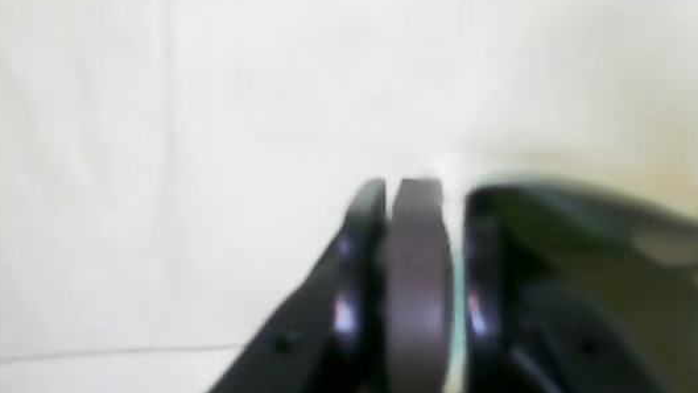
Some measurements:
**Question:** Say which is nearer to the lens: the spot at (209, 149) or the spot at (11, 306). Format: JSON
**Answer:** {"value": "spot at (209, 149)"}

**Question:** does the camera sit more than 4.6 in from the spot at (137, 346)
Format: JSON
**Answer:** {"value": true}

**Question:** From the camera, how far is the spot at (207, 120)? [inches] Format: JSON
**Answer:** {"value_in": 10.1}

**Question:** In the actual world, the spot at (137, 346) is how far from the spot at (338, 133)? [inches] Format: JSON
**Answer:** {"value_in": 5.1}

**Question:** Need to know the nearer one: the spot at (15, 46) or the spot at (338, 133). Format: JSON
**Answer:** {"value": "spot at (338, 133)"}

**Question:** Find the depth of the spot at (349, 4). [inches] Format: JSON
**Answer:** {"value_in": 8.6}

